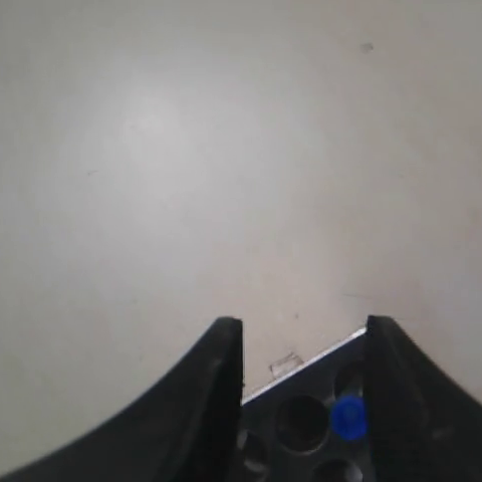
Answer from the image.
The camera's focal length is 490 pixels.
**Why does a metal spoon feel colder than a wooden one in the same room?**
Metal conducts heat away from your hand faster than wood does.

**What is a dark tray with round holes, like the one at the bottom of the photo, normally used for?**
Holding small items in place.

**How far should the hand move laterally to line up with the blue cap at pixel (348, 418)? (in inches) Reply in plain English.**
The off-center distance of the blue cap at pixel (348, 418) from the gripper centerline is 0.5 inches to the right.

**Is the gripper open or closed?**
The gripper is open, with a gap between its two fingers.

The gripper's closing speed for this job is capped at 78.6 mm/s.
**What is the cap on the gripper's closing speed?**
The closing speed is capped at 78.6 mm/s.

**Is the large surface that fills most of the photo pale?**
Yes, it is pale.

